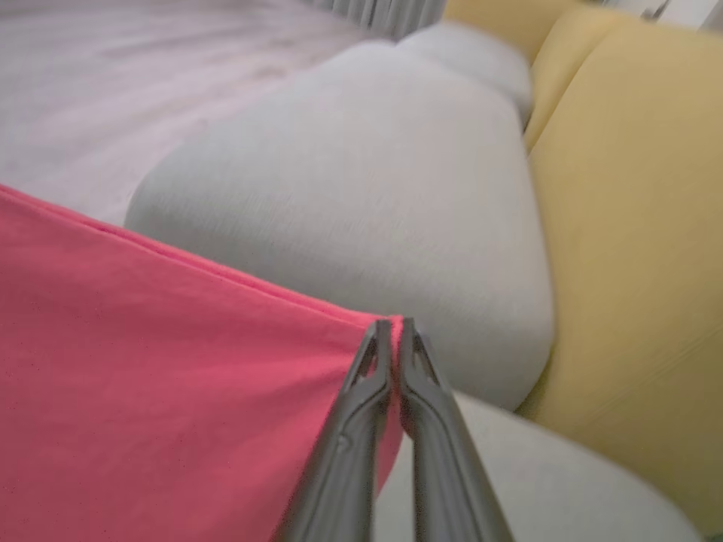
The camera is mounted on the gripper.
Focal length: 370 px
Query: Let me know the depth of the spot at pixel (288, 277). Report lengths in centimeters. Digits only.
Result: 42.7
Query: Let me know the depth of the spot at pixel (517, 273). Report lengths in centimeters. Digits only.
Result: 49.7
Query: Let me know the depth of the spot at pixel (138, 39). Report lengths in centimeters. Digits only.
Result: 165.1
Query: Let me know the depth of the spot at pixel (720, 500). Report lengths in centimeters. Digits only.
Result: 35.5
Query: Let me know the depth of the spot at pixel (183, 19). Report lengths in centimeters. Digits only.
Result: 199.3
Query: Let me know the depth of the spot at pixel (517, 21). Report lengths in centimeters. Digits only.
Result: 207.1
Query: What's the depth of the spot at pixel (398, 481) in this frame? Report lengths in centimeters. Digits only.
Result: 22.8
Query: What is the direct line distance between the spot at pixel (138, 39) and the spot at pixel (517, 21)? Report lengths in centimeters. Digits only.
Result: 188.5
